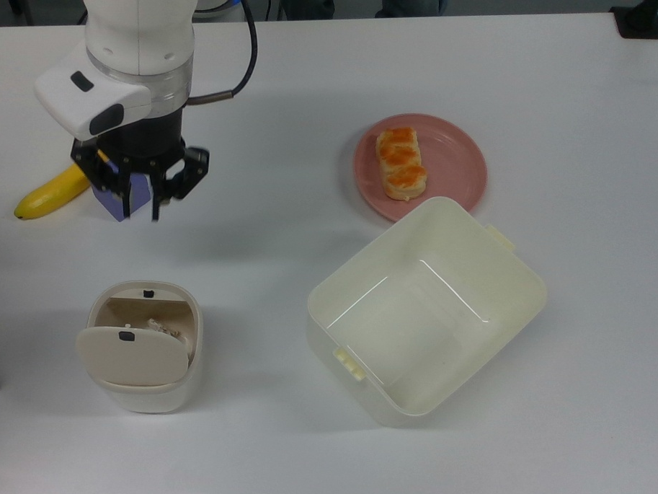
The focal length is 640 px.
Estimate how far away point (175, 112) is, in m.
0.57
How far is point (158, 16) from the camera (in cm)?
46.1
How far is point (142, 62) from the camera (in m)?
0.49
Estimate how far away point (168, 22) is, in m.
0.47
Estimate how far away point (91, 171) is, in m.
0.65
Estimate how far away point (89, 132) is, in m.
0.51
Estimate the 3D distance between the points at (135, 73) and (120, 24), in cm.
4.3
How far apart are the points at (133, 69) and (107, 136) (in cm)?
10.2
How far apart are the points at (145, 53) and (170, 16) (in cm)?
3.7
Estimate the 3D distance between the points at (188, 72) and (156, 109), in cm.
4.1
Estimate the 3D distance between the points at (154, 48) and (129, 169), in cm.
17.1
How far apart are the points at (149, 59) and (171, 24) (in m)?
0.03
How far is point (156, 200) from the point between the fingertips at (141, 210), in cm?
4.0
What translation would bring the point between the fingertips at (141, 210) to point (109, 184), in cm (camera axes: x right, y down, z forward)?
-2.6, -2.4, -4.6
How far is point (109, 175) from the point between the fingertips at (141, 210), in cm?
6.3
